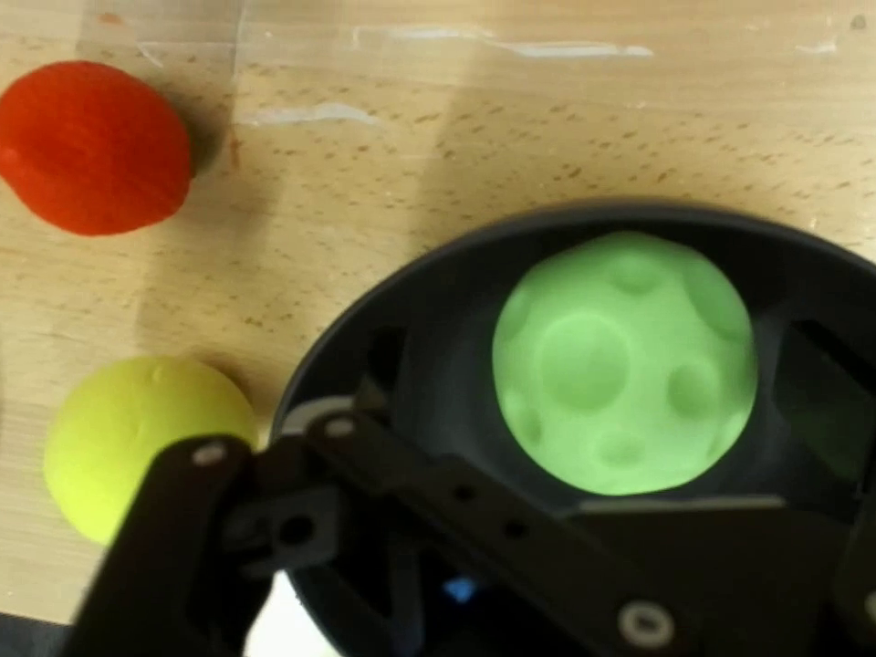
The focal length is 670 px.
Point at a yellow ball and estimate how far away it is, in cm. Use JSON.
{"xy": [134, 420], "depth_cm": 18.7}
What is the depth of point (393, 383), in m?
0.13
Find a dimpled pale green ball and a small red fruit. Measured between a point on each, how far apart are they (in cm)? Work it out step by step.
Dimpled pale green ball: pixel (625, 366), depth ≈ 14.4 cm
Small red fruit: pixel (88, 150), depth ≈ 15.1 cm
Gap in the image plane ≈ 12.9 cm
Depth gap = 15.1 − 14.4 = 0.7 cm
Straight-line distance = √(gap in the image plane² + depth gap²) = √(12.9² + 0.7²) = 12.9 cm
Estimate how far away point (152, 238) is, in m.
0.21
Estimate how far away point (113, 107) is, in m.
0.15
